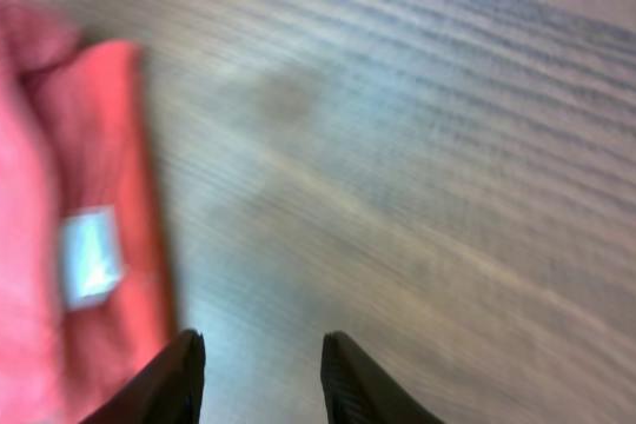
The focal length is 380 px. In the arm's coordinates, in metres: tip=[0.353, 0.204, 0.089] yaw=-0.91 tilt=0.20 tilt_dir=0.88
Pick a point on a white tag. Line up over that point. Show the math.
White tag: pixel (101, 251)
Going straight down, the gripper lands at: (270, 236)
Offset right in the picture ~ -0.077 m
Offset up in the picture ~ -0.003 m
Picture right, in the arm's axes = (cos(yaw), sin(yaw)) = (cos(-0.91), sin(-0.91)) = (0.614, -0.790)
Picture up, in the arm's axes = (-sin(yaw), cos(yaw)) = (0.790, 0.614)
Move = offset right * picture right + offset up * picture up = -0.077 * (0.614, -0.790) + (-0.003) * (0.790, 0.614) = (-0.050, 0.059) m
Goal = tip + move = (0.353, 0.204) + (-0.050, 0.059) = (0.303, 0.263) m
Distance to move = sqrt((-0.050)**2 + 0.059**2) = 0.077 m
Already lined up (within 0.02 m)? 0.077 >= 0.02, so no
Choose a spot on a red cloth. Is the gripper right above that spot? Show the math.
Red cloth: pixel (48, 121)
Going straight down, the gripper lands at: (270, 236)
Offset right in the picture ~ -0.101 m
Offset up in the picture ~ 0.054 m
Picture right, in the arm's axes = (cos(yaw), sin(yaw)) = (cos(-0.91), sin(-0.91)) = (0.614, -0.790)
Picture up, in the arm's axes = (-sin(yaw), cos(yaw)) = (0.790, 0.614)
Move = offset right * picture right + offset up * picture up = -0.101 * (0.614, -0.790) + 0.054 * (0.790, 0.614) = (-0.019, 0.113) m
Goal = tip + move = (0.353, 0.204) + (-0.019, 0.113) = (0.334, 0.317) m
Distance to move = sqrt((-0.019)**2 + 0.113**2) = 0.115 m
Lined up (within 0.02 m)? 0.115 >= 0.02, so no
